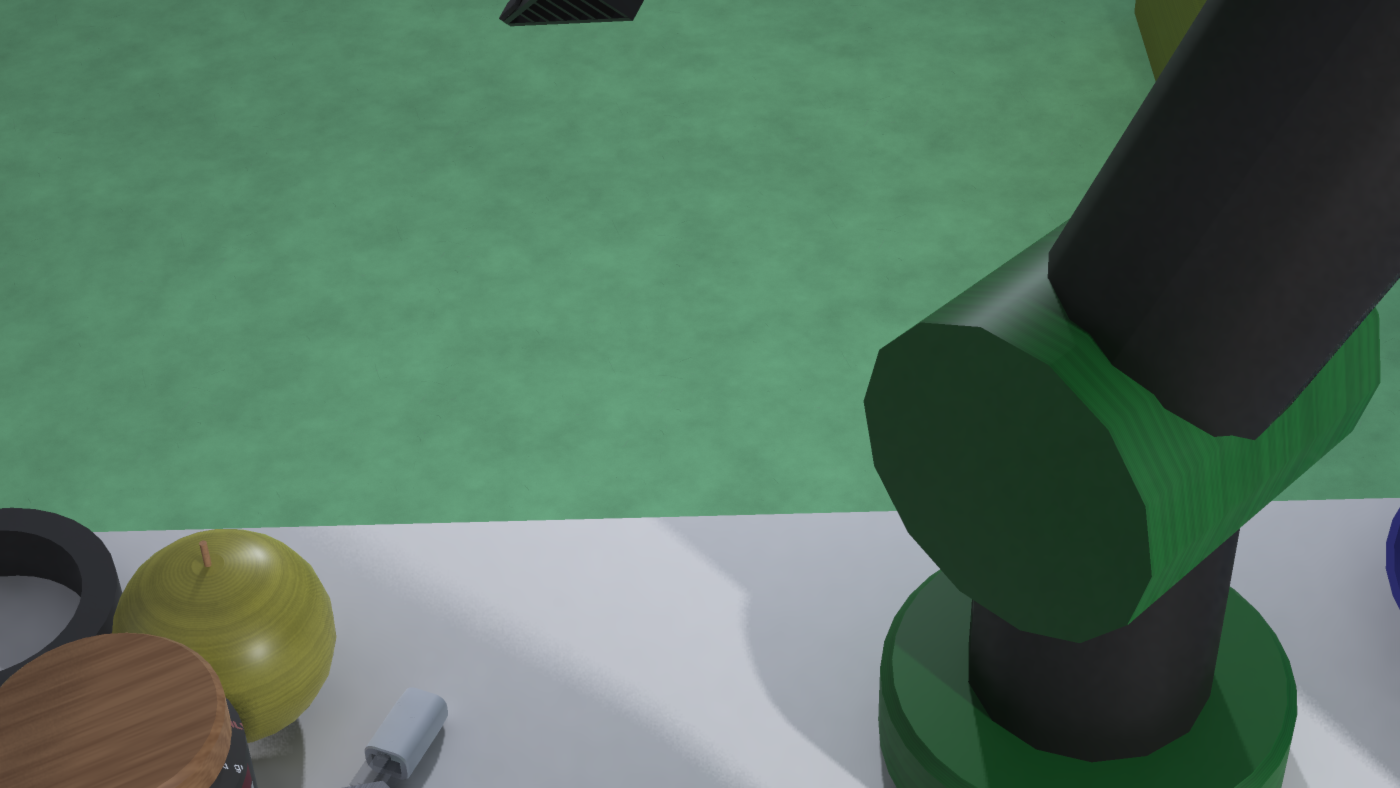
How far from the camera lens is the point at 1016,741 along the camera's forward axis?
2.428 feet

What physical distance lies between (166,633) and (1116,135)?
198.0 centimetres

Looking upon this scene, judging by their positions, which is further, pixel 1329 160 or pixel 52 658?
pixel 52 658

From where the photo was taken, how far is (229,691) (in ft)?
2.465

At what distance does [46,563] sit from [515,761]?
0.206 meters

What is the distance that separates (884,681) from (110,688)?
261mm

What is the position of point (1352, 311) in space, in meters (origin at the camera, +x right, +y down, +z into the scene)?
(0.171, -0.022, 0.587)

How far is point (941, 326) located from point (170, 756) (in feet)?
0.815

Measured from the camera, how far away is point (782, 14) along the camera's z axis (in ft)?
9.199

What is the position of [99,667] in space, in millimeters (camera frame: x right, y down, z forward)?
(-175, 80, 656)

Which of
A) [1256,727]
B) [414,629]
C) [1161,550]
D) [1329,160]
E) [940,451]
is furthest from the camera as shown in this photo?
[414,629]

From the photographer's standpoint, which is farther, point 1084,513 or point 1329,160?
point 1084,513

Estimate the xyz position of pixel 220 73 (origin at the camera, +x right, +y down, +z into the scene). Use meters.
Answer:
(-0.584, -0.390, 2.732)

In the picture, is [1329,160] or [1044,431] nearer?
[1329,160]

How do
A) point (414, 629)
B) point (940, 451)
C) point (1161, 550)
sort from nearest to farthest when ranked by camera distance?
point (1161, 550) < point (940, 451) < point (414, 629)

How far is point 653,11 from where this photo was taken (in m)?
2.818

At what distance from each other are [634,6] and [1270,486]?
0.279 m

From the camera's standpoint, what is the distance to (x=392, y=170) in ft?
8.411

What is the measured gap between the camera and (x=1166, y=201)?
578 millimetres

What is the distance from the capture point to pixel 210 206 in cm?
251.9

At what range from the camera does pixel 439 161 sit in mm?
2575

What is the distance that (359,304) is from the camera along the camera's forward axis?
7.790ft

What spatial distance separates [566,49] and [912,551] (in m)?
1.970
